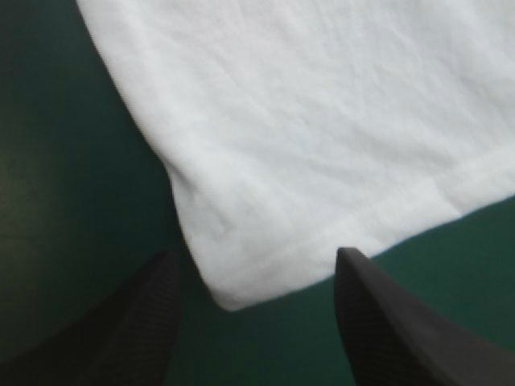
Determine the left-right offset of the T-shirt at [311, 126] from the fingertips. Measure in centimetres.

Right by 2.0 centimetres.

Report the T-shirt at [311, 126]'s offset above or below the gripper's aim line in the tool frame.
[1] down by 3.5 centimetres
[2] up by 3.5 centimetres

2

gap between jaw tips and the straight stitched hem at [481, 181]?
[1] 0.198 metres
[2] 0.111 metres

2

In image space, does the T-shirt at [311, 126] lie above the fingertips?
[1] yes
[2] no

1

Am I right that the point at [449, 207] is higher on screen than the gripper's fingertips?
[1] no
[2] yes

2

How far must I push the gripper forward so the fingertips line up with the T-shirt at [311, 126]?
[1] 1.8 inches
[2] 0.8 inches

1

